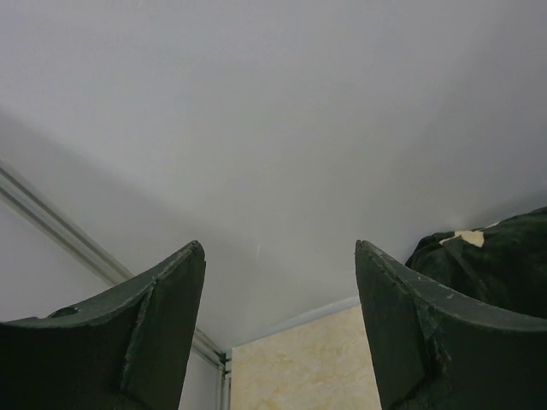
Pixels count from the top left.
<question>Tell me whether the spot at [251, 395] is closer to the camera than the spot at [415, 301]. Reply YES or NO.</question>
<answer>NO.</answer>
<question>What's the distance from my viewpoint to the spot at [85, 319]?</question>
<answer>6.6 centimetres from the camera.</answer>
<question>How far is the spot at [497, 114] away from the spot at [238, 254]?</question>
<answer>I get 50.7 centimetres.</answer>
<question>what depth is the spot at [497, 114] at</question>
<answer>Maybe 52.5 centimetres.</answer>
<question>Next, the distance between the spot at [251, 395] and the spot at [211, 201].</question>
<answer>I'd say 43.8 centimetres.</answer>
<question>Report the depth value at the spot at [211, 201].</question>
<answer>Depth: 57.8 centimetres.</answer>
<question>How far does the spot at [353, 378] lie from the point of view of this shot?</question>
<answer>It's about 64.2 centimetres away.</answer>
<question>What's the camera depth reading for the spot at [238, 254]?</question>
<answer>Approximately 65.8 centimetres.</answer>
